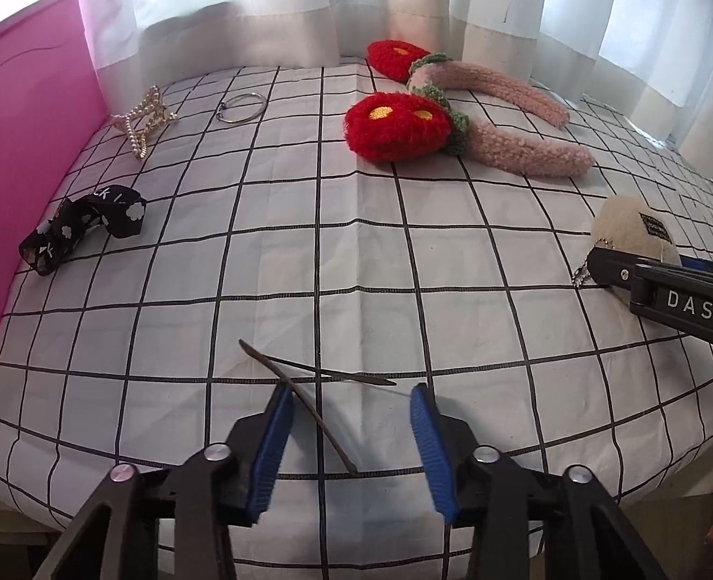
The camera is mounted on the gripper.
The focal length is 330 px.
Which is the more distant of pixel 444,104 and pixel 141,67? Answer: pixel 141,67
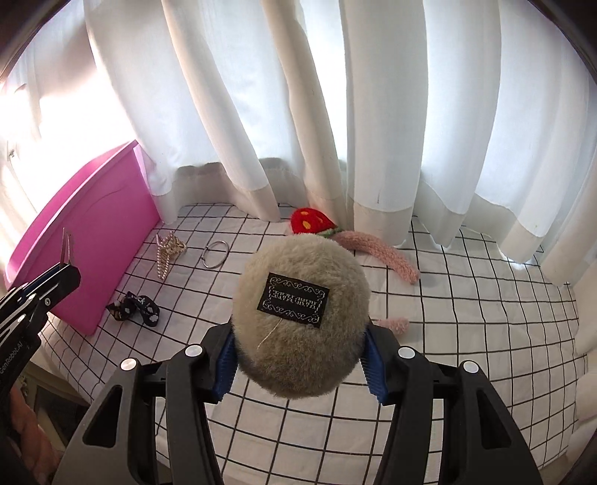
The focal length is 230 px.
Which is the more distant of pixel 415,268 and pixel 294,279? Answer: pixel 415,268
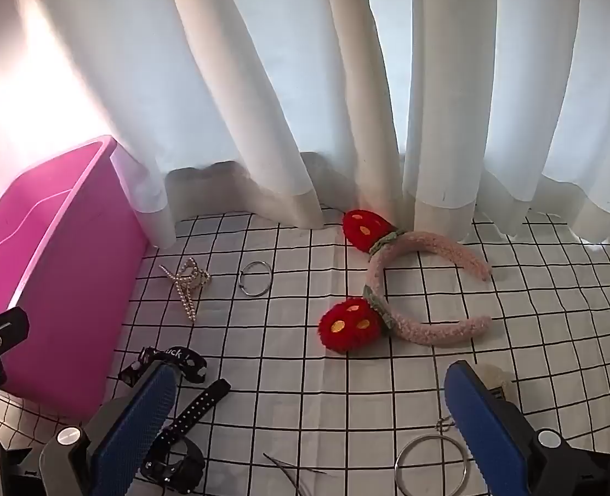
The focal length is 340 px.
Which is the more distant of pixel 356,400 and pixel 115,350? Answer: pixel 115,350
